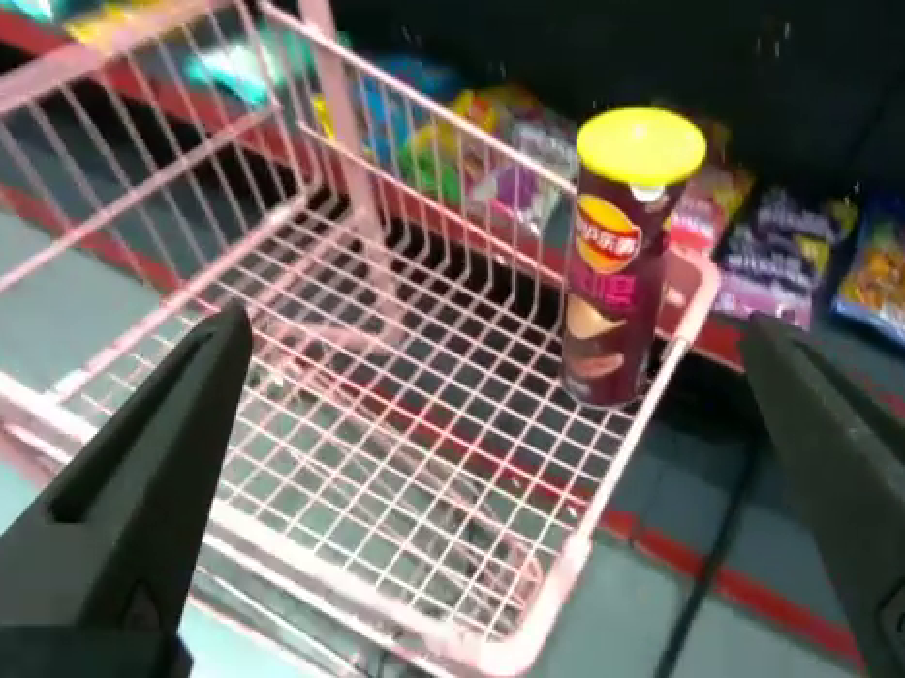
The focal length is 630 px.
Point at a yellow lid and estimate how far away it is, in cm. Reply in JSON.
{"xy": [640, 144], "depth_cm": 33.7}
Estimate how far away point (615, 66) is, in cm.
81.6
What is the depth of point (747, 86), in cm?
75.9
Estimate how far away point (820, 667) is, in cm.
90.5
